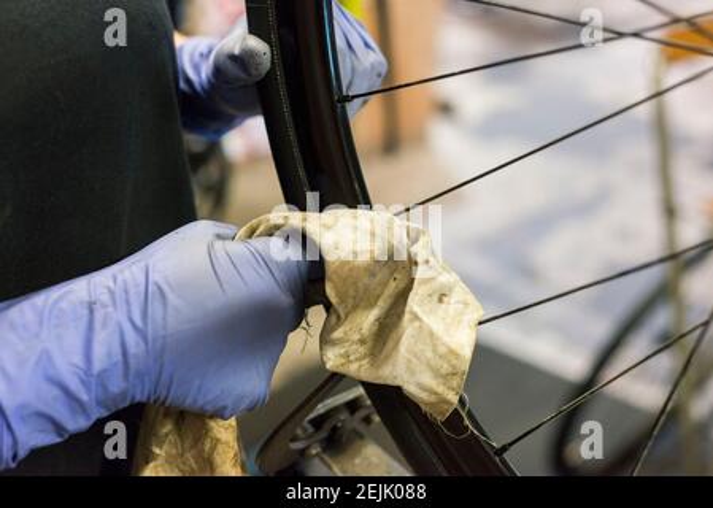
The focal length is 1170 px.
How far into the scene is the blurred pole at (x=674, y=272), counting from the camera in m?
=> about 2.24 m
